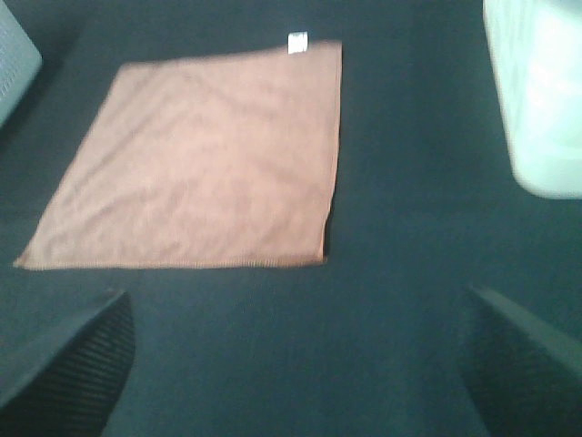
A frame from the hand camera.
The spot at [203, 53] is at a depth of sixty-four centimetres.
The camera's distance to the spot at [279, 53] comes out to sixty centimetres.
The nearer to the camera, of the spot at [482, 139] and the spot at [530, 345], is the spot at [530, 345].
